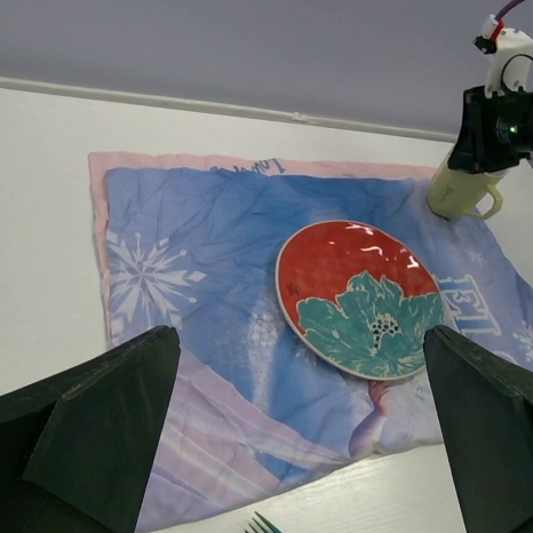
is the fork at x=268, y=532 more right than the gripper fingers no
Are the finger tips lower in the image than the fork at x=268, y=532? no
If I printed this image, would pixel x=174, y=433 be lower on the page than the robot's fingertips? yes
